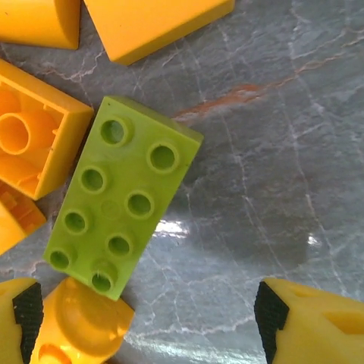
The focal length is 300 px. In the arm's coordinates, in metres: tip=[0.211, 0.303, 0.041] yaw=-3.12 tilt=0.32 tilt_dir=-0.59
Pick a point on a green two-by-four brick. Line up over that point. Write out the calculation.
Green two-by-four brick: at (121, 198)
Spot straight below the gripper: (165, 252)
Gap right in the image ≈ -0.010 m
Gap up in the image ≈ 0.028 m
Image right, in the arm's axes = (cos(yaw), sin(yaw)) = (cos(-3.12), sin(-3.12)) = (-1.000, -0.022)
Image up, in the arm's axes = (-sin(yaw), cos(yaw)) = (0.022, -1.000)
Move = gap right × image right + gap up × image up = -0.010 × (-1.000, -0.022) + 0.028 × (0.022, -1.000) = (0.011, -0.028) m
Goal = tip + move = (0.211, 0.303) + (0.011, -0.028) = (0.222, 0.275) m
Length of the move = √(0.011² + (-0.028)²) = 0.030 m
Lined up before moving (within 0.02 m)? 0.030 ≥ 0.02, so no
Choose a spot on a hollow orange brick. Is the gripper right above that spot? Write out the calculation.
Hollow orange brick: at (4, 129)
Spot straight below the gripper: (165, 252)
Gap right in the image ≈ -0.048 m
Gap up in the image ≈ 0.050 m
Image right, in the arm's axes = (cos(yaw), sin(yaw)) = (cos(-3.12), sin(-3.12)) = (-1.000, -0.022)
Image up, in the arm's axes = (-sin(yaw), cos(yaw)) = (0.022, -1.000)
Move = gap right × image right + gap up × image up = -0.048 × (-1.000, -0.022) + 0.050 × (0.022, -1.000) = (0.049, -0.049) m
Goal = tip + move = (0.211, 0.303) + (0.049, -0.049) = (0.260, 0.254) m
Length of the move = √(0.049² + (-0.049)²) = 0.069 m
Lined up (within 0.02 m)? 0.069 ≥ 0.02, so no
